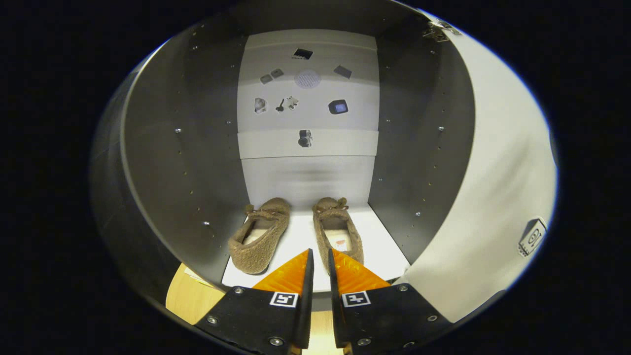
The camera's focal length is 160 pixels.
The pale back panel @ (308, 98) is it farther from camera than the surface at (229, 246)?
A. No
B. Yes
B
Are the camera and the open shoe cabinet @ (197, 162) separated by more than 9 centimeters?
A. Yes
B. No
A
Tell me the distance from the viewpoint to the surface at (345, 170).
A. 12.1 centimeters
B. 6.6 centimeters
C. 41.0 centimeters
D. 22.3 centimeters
C
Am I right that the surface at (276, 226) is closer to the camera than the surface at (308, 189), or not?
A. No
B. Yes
B
